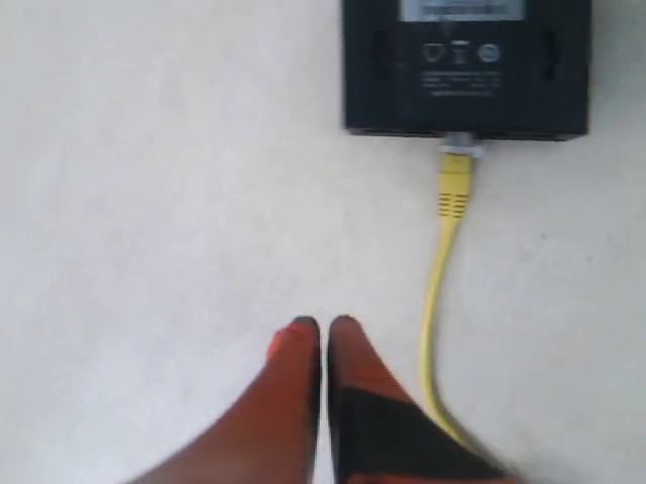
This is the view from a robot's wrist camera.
the spot at (x=614, y=349) depth from viewpoint: 189 millimeters
depth at the spot at (x=164, y=427): 218 millimeters
more distant: the spot at (x=343, y=174) or the spot at (x=450, y=101): The spot at (x=343, y=174)
measured depth of the spot at (x=113, y=430): 221 millimeters
measured depth of the spot at (x=207, y=88): 202 millimeters
spatial distance the spot at (x=207, y=88) to the spot at (x=164, y=427): 146 millimeters
the spot at (x=113, y=430) distance from the spot at (x=450, y=101): 196 millimeters
range to the spot at (x=171, y=196): 208 millimeters
